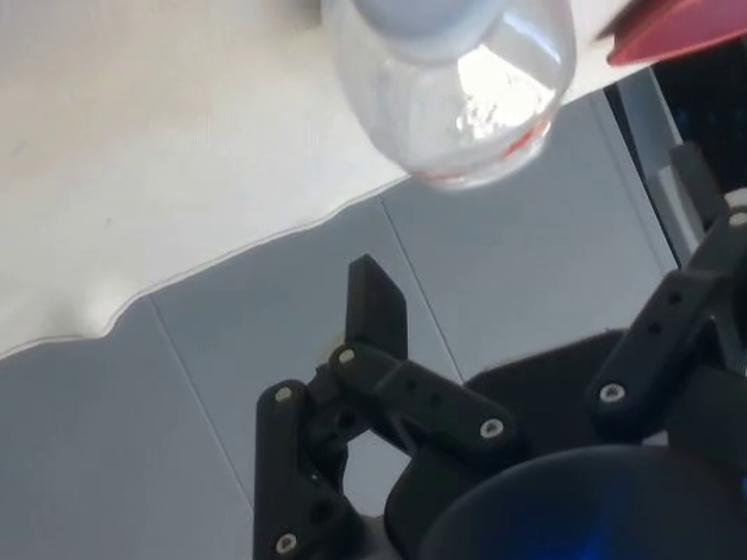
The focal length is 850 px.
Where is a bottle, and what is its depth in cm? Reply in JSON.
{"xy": [455, 84], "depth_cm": 20.2}
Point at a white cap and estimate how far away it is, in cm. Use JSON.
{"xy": [420, 28], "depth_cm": 16.6}
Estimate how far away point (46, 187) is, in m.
0.316
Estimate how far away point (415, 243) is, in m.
1.273
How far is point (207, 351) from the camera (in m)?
1.231
